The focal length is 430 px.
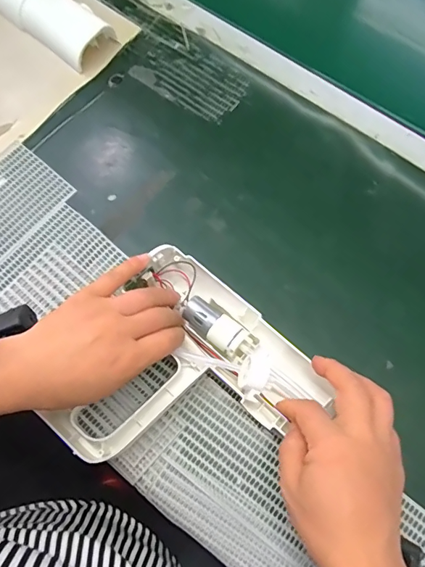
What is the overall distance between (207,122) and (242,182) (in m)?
0.088

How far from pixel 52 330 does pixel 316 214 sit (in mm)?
274

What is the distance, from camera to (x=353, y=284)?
422mm

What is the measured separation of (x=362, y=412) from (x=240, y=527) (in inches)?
5.46

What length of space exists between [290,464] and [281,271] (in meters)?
0.189

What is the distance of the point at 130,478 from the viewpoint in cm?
35.9

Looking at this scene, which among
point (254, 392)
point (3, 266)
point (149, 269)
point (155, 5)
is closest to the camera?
point (254, 392)

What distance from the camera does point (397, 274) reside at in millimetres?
420

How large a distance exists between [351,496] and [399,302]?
0.205 m

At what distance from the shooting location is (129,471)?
1.179ft

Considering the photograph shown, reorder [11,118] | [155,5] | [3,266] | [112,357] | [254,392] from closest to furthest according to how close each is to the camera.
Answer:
[112,357]
[254,392]
[3,266]
[11,118]
[155,5]

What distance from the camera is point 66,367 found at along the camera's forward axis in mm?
293

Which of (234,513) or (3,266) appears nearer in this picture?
(234,513)

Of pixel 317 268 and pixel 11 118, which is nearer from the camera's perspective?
pixel 317 268

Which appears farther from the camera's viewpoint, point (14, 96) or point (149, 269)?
point (14, 96)

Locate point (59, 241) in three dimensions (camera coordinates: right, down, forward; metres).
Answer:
(-0.153, -0.042, 0.432)

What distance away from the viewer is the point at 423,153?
45.5 cm

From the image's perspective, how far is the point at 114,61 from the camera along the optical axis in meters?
0.504

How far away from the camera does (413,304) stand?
0.411 metres

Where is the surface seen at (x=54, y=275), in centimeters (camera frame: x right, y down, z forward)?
(-15.4, -0.8, 42.0)

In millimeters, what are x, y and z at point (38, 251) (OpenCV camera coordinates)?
(-171, -31, 425)

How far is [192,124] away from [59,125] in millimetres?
146

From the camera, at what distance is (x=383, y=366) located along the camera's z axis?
1.286 ft
